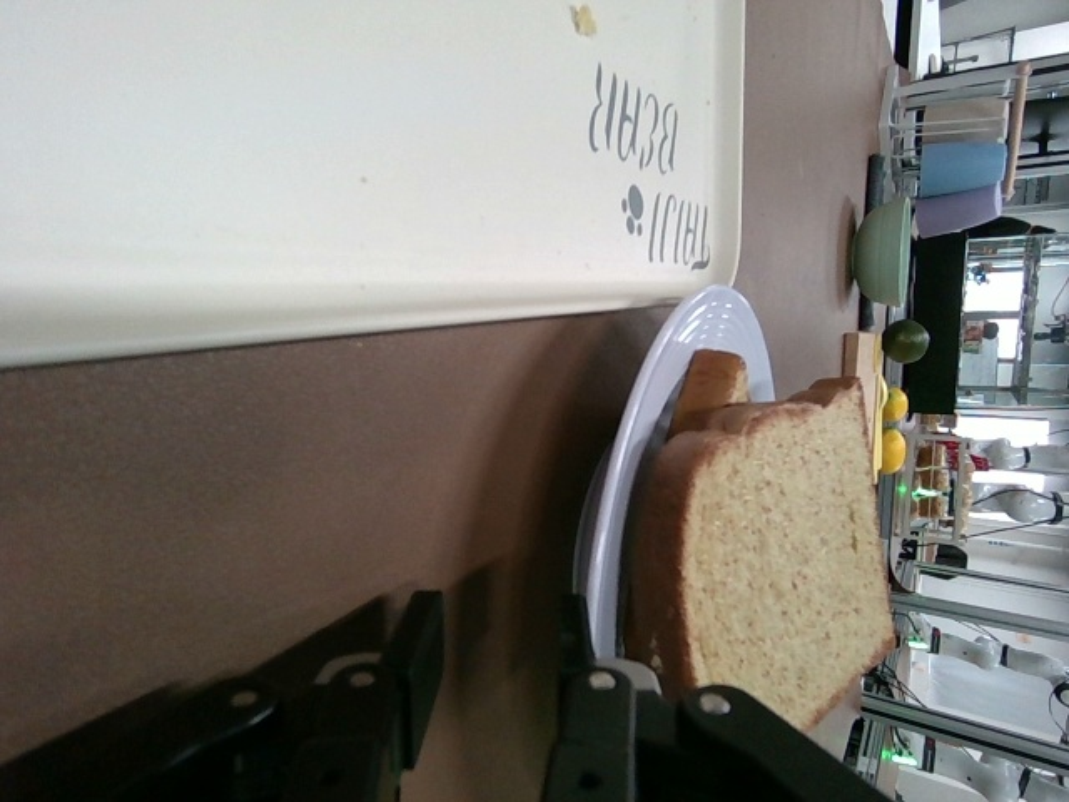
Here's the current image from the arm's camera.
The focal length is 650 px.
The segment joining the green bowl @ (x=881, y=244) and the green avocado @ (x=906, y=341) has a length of 10.1 inches.
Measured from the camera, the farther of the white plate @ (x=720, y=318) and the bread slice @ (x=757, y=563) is the white plate.
